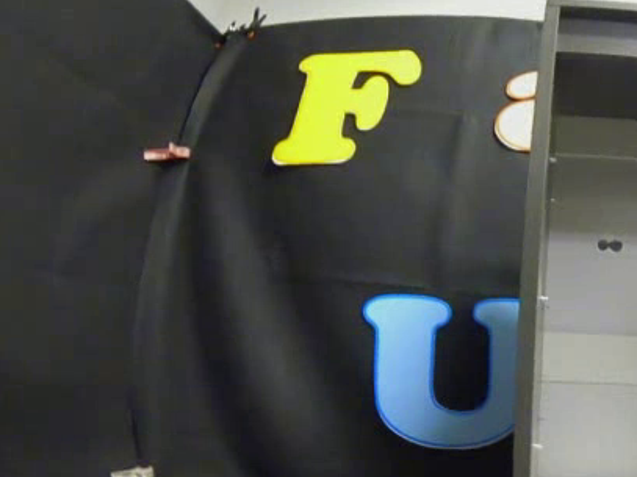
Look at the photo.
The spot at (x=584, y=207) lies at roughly 0.632 metres from the camera.
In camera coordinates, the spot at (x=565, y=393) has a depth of 0.567 metres.
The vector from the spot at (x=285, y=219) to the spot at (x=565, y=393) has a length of 0.635 metres.
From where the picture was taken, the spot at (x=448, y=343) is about 0.812 metres away.
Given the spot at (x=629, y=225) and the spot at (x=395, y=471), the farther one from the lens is the spot at (x=395, y=471).
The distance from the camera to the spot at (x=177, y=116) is 1.074 metres.
